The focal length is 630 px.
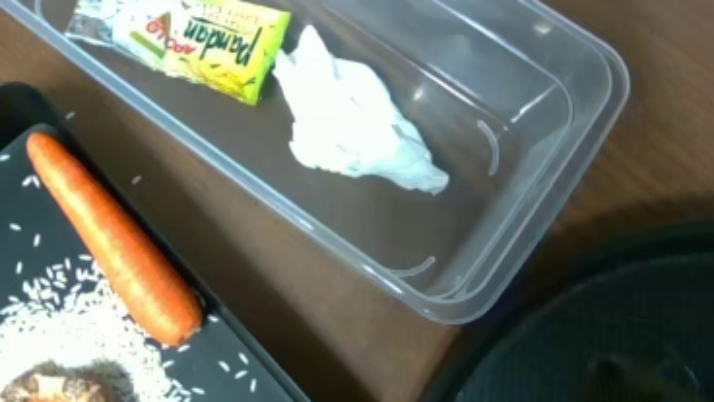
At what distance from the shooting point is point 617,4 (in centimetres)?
37.8

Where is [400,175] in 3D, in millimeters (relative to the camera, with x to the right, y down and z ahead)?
(21, -13, 325)

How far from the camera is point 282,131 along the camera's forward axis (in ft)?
1.147

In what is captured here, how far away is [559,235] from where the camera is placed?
348 millimetres

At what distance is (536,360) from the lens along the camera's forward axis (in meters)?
0.329

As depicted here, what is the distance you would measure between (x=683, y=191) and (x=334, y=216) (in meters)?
0.186

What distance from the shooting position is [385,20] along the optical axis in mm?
363

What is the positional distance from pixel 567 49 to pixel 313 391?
0.201 meters

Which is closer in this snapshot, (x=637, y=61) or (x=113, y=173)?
(x=113, y=173)

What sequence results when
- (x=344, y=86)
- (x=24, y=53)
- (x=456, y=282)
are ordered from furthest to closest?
(x=24, y=53) > (x=344, y=86) > (x=456, y=282)

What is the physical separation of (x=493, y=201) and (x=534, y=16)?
0.362 feet

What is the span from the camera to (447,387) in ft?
1.047

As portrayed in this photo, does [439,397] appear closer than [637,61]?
Yes

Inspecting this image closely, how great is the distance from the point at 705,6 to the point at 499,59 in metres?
0.149

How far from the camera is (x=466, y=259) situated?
31.6 centimetres

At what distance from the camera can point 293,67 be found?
33.0cm

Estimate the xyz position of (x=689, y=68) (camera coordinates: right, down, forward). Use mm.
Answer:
(185, -75, 372)

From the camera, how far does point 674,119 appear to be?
0.365m

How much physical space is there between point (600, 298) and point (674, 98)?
0.401 ft

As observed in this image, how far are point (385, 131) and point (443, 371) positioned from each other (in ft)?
0.400

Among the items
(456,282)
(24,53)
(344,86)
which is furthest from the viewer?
(24,53)

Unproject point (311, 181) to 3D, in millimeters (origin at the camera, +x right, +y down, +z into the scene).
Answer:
(-26, -11, 345)

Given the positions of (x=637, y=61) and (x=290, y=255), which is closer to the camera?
(x=290, y=255)
